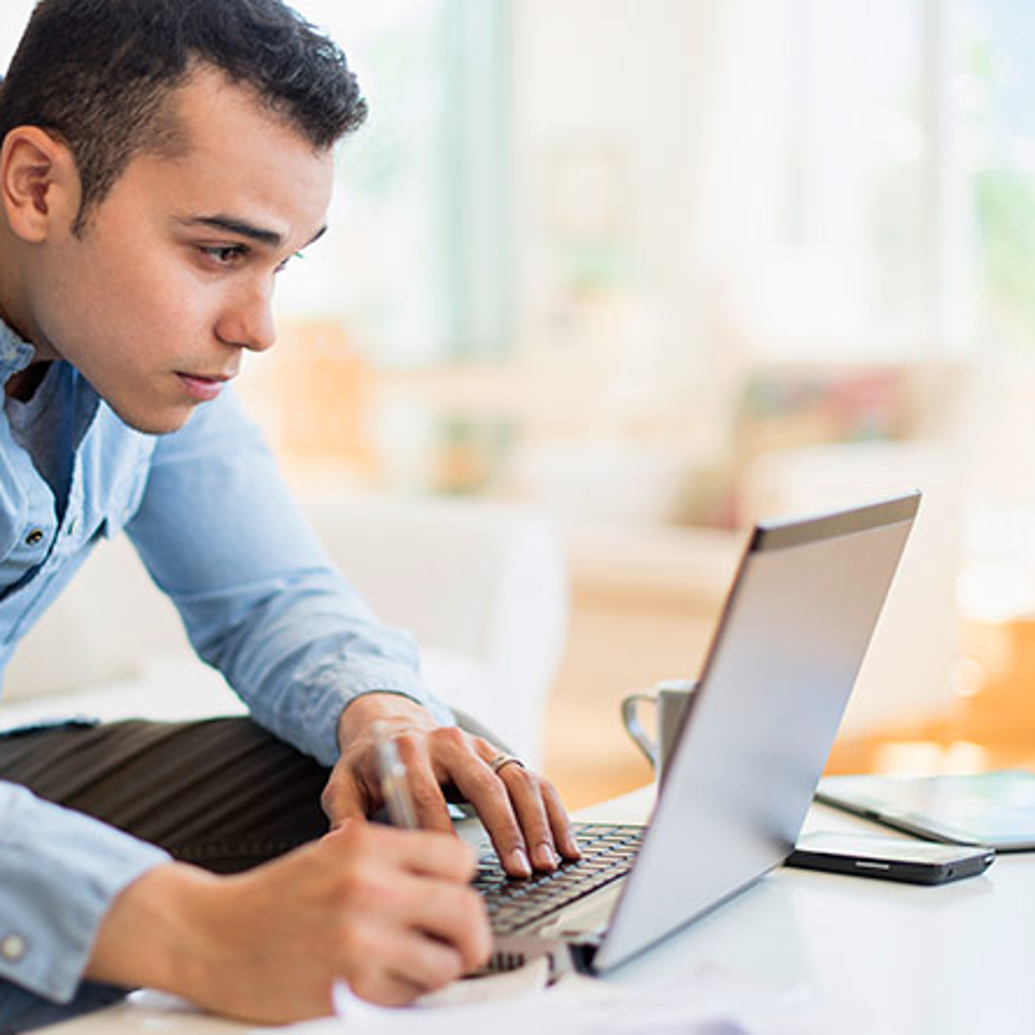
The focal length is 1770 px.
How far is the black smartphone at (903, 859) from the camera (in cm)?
103.5
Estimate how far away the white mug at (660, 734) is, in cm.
138.2
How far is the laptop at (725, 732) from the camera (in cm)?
85.0
